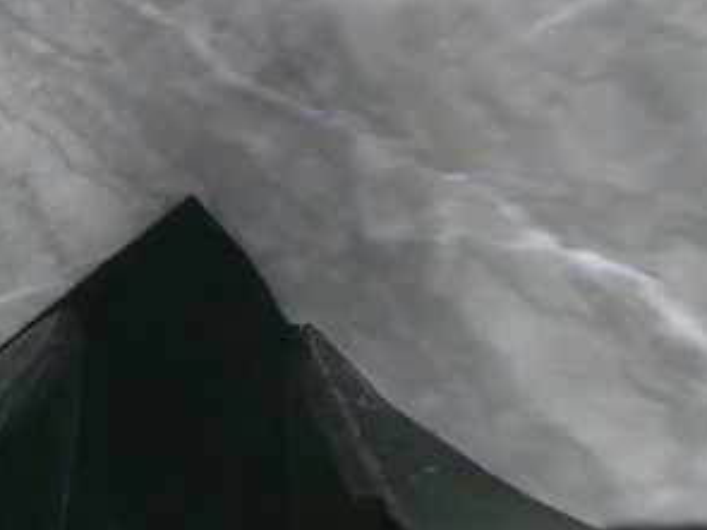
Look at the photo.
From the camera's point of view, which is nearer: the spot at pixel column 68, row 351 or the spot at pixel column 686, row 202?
spot at pixel column 68, row 351
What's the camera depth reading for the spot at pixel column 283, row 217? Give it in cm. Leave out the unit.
16.4
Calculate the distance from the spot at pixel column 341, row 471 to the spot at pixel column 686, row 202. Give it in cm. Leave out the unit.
11.5
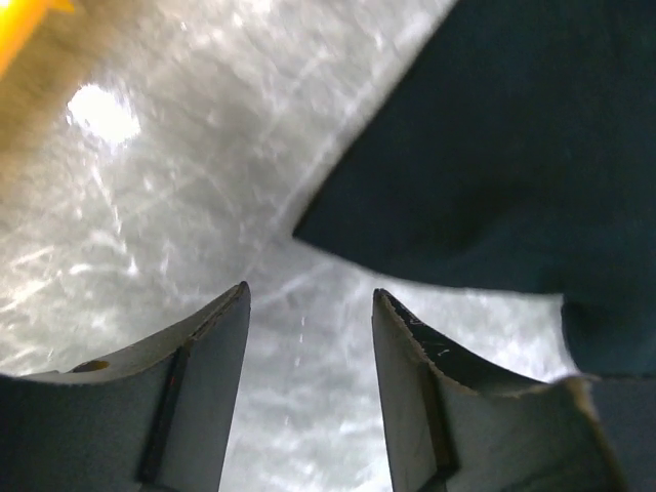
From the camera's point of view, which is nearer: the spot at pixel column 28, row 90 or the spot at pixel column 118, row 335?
spot at pixel column 28, row 90
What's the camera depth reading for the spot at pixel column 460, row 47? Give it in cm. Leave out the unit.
15.5
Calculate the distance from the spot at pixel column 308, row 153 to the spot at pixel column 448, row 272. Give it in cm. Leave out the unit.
9.6
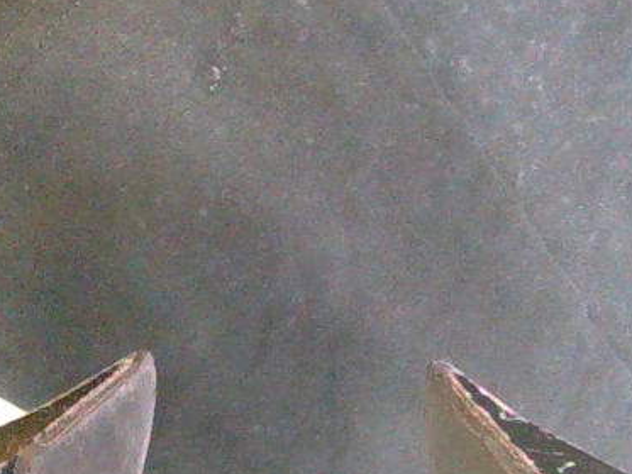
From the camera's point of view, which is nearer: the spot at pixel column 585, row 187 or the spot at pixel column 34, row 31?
spot at pixel column 34, row 31
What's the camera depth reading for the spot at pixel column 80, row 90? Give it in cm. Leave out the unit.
14.9
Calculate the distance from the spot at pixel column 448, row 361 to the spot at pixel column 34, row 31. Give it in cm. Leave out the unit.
14.6
